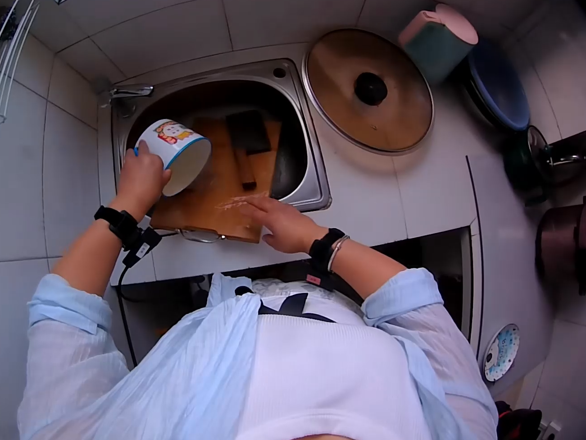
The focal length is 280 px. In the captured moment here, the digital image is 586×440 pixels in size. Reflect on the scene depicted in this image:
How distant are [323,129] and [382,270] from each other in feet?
1.25

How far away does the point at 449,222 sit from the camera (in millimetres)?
649

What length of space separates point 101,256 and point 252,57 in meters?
0.59

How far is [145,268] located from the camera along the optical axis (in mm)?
560

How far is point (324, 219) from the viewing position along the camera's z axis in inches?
24.06

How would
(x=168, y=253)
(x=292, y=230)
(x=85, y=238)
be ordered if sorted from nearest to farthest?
(x=85, y=238), (x=292, y=230), (x=168, y=253)

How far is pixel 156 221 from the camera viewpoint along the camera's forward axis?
54.9cm

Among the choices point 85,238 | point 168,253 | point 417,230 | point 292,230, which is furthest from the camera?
point 417,230

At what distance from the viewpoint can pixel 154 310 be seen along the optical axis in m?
0.72

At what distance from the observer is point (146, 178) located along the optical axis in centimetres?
36.4

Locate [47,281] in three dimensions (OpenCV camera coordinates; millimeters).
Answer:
(-282, 71, 222)

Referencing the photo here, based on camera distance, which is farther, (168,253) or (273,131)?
(273,131)

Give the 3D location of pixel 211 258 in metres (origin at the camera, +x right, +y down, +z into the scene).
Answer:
(-0.171, 0.082, 0.561)

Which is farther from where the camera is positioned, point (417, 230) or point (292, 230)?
point (417, 230)

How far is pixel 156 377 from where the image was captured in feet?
0.58

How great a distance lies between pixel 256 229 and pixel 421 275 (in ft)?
1.09

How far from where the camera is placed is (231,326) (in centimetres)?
23.2

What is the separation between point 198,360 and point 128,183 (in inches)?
11.49

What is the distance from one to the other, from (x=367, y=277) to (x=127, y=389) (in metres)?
0.31

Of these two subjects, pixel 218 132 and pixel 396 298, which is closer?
pixel 396 298

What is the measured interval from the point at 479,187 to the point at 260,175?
1.962 ft

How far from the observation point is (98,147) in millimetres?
556

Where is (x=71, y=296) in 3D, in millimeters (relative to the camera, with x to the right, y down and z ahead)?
(-248, 88, 232)
